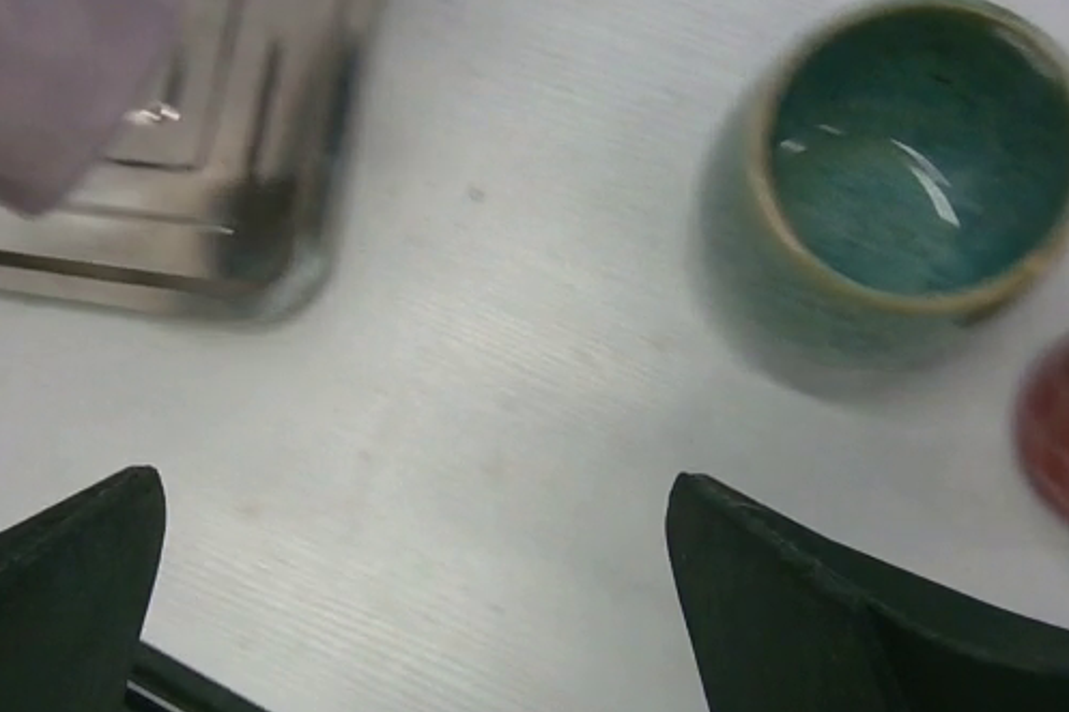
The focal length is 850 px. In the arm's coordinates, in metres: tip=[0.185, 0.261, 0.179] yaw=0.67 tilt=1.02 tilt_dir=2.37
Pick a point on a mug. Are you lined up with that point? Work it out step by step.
Mug: pixel (898, 181)
Where the gripper would land, going straight down: (519, 499)
Offset right in the picture ≈ 0.138 m
Offset up in the picture ≈ 0.114 m
Picture right, in the arm's axes = (cos(yaw), sin(yaw)) = (cos(0.67), sin(0.67)) = (0.784, 0.621)
Picture up, in the arm's axes = (-sin(yaw), cos(yaw)) = (-0.621, 0.784)
Move = offset right * picture right + offset up * picture up = 0.138 * (0.784, 0.621) + 0.114 * (-0.621, 0.784) = (0.037, 0.175) m
Goal = tip + move = (0.185, 0.261) + (0.037, 0.175) = (0.222, 0.436) m
Distance to move = sqrt(0.037^2 + 0.175^2) = 0.179 m
Lined up (within 0.02 m)? 0.179 >= 0.02, so no
